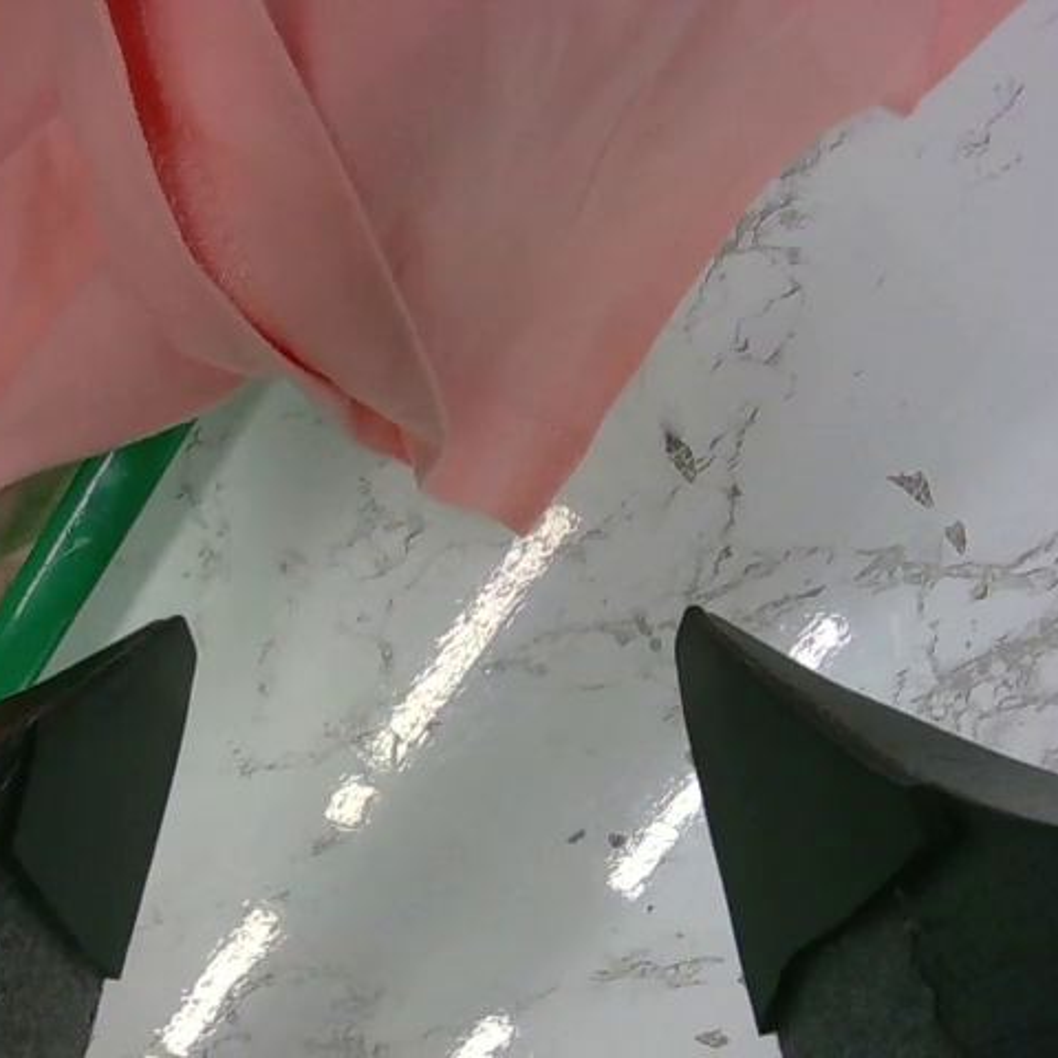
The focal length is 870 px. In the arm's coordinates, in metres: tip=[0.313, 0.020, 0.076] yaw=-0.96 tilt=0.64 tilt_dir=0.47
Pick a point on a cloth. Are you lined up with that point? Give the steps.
Cloth: at (27, 225)
Spot straight below the gripper: (404, 543)
Gap right in the picture ~ -0.079 m
Gap up in the picture ~ 0.074 m
Picture right, in the arm's axes = (cos(yaw), sin(yaw)) = (cos(-0.96), sin(-0.96)) = (0.574, -0.819)
Picture up, in the arm's axes = (-sin(yaw), cos(yaw)) = (0.819, 0.574)
Move = gap right * picture right + gap up * picture up = -0.079 * (0.574, -0.819) + 0.074 * (0.819, 0.574) = (0.015, 0.107) m
Goal = tip + move = (0.313, 0.020) + (0.015, 0.107) = (0.328, 0.127) m
Distance to move = sqrt(0.015**2 + 0.107**2) = 0.108 m
Lined up (within 0.02 m)? 0.108 >= 0.02, so no
